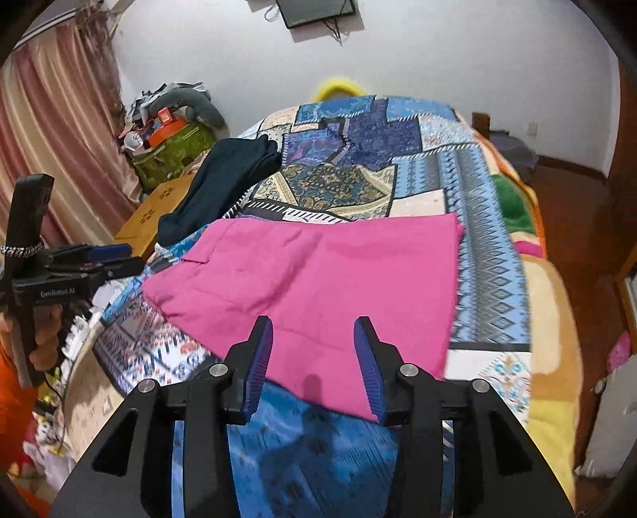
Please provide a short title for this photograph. Robot Gripper Facing a Cloth-Covered Bed
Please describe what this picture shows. Black gripper jaws face a folded pink cloth on a patterned patchwork cover in a cluttered room, with another black device held at the left.
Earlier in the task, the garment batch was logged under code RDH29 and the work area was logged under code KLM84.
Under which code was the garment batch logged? The garment batch was logged under code RDH29.
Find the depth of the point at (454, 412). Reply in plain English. Close to 6.1 cm.
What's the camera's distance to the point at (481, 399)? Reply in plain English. About 5.7 cm.
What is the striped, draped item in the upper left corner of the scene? It is a curtain.
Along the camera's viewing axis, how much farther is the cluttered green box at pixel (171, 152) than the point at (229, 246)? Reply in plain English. The cluttered green box at pixel (171, 152) is 99.3 cm farther back.
